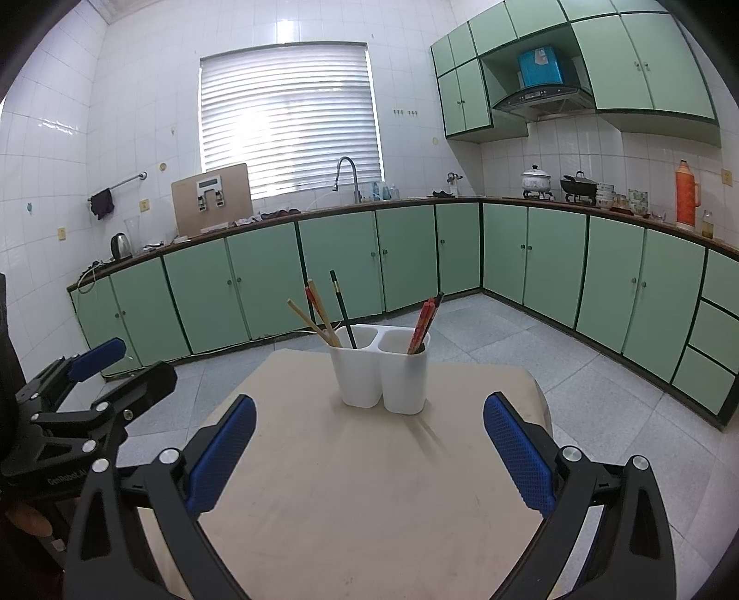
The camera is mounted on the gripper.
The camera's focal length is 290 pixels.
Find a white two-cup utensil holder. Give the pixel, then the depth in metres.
(x=379, y=371), 0.41 m
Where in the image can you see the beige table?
(x=360, y=498)
